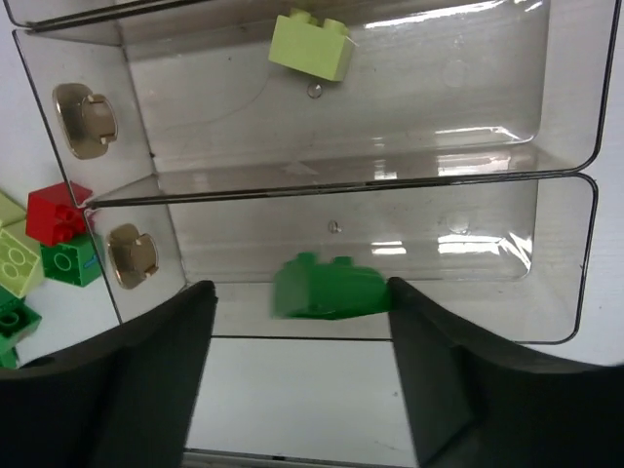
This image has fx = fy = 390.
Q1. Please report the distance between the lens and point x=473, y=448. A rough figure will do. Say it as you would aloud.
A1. Seventy millimetres.

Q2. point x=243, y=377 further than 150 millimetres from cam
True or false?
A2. True.

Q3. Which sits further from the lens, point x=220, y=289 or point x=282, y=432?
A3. Point x=282, y=432.

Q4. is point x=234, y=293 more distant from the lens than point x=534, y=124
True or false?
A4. True.

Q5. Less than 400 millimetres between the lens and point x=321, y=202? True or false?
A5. True.

